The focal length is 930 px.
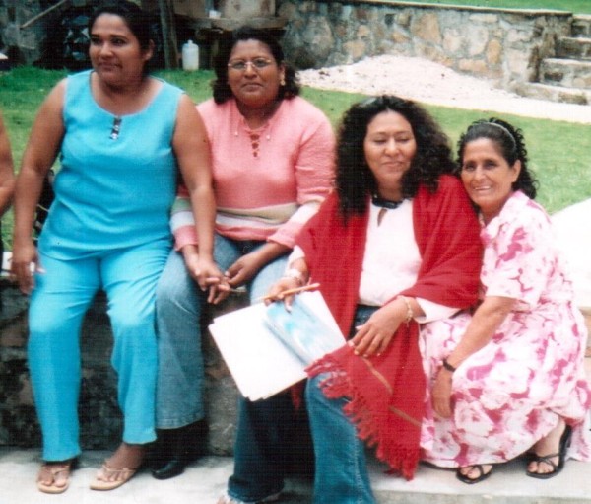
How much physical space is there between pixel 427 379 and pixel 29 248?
1.37 metres

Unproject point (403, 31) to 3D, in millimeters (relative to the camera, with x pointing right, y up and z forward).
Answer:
(1304, 2667, 11250)

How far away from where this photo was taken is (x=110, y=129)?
3121 millimetres

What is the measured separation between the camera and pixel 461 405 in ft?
9.30

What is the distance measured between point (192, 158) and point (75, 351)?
753mm

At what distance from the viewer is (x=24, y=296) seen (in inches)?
128

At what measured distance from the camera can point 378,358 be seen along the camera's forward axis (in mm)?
2779

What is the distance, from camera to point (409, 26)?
11172 mm

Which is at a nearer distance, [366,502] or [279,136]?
[366,502]

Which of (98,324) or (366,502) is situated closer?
(366,502)

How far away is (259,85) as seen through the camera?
10.6 ft

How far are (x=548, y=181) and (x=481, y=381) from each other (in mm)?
3371

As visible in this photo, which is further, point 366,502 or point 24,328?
point 24,328

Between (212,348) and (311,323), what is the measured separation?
0.55 metres

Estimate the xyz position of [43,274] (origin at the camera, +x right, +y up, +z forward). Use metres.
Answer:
(-0.84, -0.08, 3.11)

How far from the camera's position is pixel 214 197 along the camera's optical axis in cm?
322

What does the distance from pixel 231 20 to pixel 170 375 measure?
9.27m

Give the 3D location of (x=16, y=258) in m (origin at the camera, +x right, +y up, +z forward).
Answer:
(-0.92, -0.02, 3.06)

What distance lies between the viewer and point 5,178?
3.12m

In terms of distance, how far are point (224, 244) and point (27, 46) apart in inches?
355

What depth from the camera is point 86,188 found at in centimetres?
315
